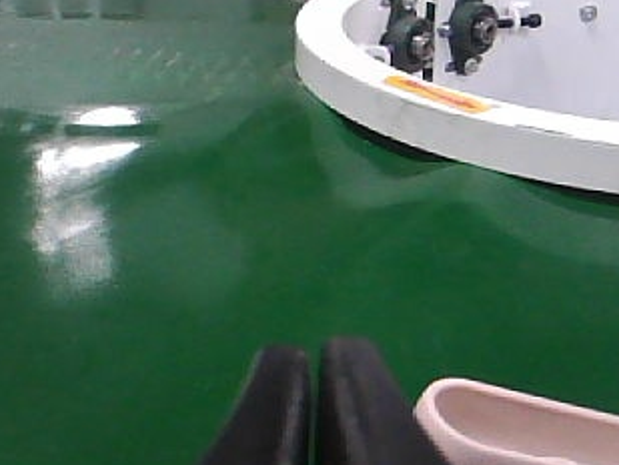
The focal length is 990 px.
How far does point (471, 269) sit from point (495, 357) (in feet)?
0.261

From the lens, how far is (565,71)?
110.1 centimetres

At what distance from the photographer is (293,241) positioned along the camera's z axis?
1.736 feet

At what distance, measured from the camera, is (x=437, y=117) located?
2.022 ft

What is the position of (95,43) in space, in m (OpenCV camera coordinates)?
(-0.191, -0.169, 0.870)

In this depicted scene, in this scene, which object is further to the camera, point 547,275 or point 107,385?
point 547,275

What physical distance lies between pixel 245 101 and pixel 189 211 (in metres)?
0.195

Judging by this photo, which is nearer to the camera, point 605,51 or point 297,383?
point 297,383

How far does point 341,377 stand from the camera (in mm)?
106

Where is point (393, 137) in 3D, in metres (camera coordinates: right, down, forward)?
(0.056, -0.063, 0.650)

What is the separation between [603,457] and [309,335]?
206 millimetres

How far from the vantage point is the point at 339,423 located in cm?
9.8

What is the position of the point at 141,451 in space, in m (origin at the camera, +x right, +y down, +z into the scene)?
(-0.062, 0.081, 0.373)

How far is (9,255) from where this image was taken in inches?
20.05

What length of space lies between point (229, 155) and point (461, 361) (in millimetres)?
259

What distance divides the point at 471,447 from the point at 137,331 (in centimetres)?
24.3

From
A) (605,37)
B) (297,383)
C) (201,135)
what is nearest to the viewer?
(297,383)

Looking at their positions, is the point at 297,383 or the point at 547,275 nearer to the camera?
the point at 297,383

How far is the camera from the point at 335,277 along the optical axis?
0.493 m

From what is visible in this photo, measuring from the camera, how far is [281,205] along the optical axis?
22.39 inches

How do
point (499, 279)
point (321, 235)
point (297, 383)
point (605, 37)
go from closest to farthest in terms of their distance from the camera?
point (297, 383)
point (499, 279)
point (321, 235)
point (605, 37)

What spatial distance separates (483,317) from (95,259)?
197 mm

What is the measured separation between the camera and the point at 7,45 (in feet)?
2.818
